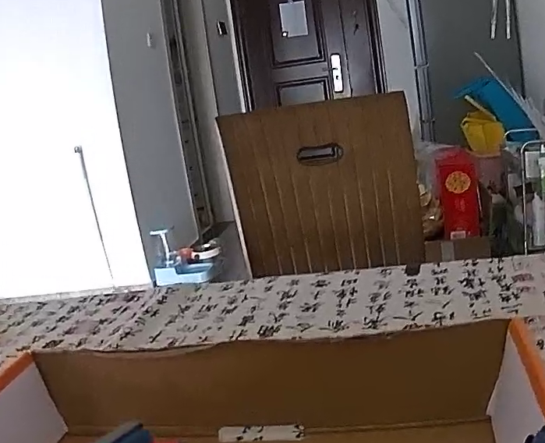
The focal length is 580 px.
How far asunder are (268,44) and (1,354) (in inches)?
171.41

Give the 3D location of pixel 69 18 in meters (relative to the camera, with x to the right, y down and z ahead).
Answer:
(-1.010, -1.007, 2.613)

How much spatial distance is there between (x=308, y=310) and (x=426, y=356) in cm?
23.4

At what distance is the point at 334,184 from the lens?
3.778 ft

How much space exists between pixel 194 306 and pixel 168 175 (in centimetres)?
276.1

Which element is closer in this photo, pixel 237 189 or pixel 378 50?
pixel 237 189

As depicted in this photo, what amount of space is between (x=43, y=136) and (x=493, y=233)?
217.5 cm

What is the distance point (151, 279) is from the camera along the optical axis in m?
2.901

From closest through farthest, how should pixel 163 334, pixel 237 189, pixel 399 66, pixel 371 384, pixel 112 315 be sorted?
pixel 371 384, pixel 163 334, pixel 112 315, pixel 237 189, pixel 399 66

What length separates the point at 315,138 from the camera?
1.159 m

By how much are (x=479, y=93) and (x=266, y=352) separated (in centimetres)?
243.3

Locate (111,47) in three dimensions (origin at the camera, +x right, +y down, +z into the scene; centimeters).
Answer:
(-79.5, -86.0, 269.0)

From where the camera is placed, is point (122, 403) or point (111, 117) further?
point (111, 117)

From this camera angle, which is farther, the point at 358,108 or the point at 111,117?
the point at 111,117

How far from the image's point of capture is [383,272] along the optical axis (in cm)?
61.1

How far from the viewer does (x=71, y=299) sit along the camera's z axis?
70.6 cm

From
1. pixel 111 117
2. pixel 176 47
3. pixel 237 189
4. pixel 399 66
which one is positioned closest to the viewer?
pixel 237 189

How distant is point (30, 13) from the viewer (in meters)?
2.633

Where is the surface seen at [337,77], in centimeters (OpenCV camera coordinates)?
(50.5, -116.7, 458.2)

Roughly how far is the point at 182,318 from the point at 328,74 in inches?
167.25

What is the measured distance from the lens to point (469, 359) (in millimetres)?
310

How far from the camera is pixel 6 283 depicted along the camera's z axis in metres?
3.057

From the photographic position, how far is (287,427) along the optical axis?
1.134 ft
